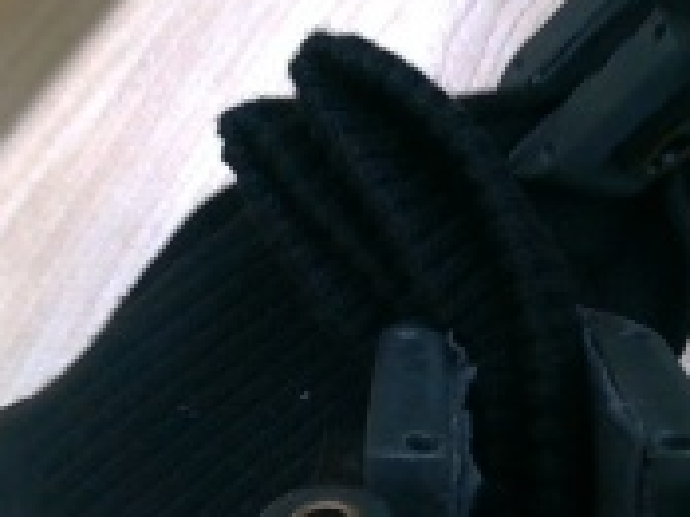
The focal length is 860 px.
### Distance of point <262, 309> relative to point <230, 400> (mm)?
13 mm

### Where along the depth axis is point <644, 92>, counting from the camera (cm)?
13.0 cm

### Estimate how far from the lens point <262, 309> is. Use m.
0.116 m

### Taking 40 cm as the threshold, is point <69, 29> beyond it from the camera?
No

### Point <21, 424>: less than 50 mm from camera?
No

